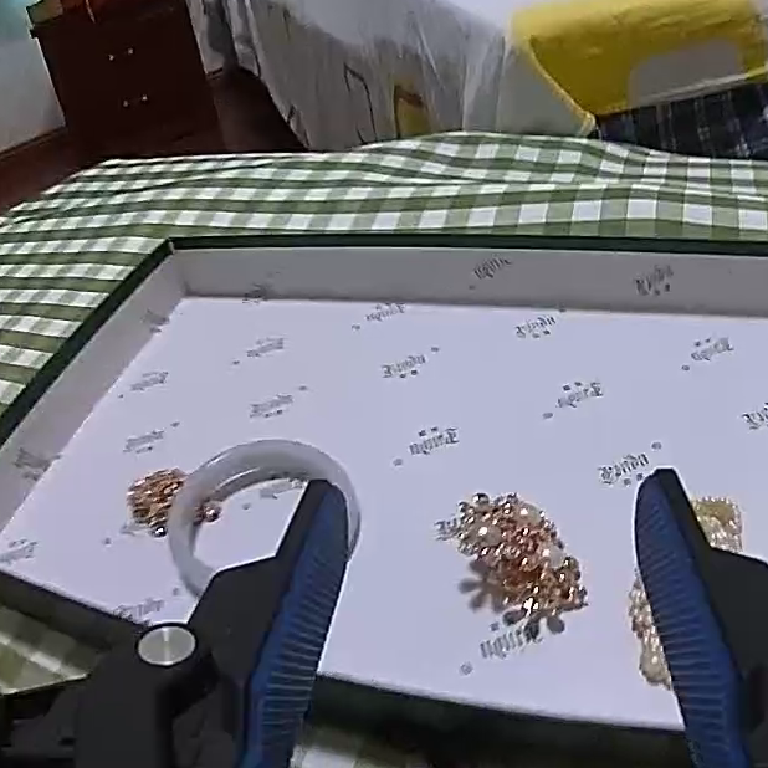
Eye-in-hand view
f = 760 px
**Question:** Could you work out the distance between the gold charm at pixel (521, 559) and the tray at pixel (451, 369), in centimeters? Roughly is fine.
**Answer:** about 11 cm

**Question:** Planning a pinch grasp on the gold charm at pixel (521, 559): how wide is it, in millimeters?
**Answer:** about 29 mm

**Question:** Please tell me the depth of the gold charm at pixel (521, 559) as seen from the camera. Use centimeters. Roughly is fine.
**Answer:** about 22 cm

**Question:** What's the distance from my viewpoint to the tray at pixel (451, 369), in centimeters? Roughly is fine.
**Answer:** about 32 cm

